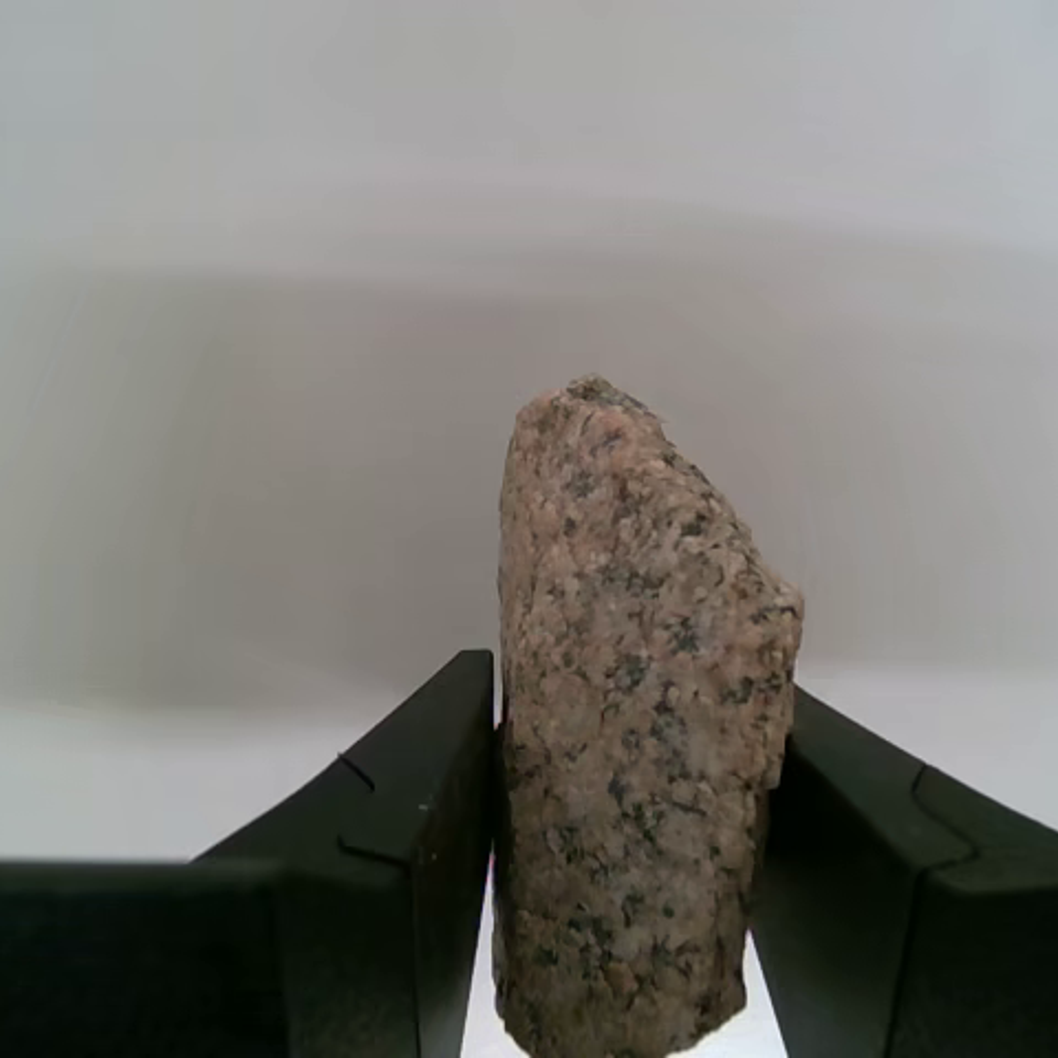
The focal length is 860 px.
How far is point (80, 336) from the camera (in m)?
0.136
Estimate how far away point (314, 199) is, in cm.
14.2
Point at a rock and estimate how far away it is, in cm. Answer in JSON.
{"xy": [699, 673], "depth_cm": 7.4}
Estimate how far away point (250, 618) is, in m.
0.137
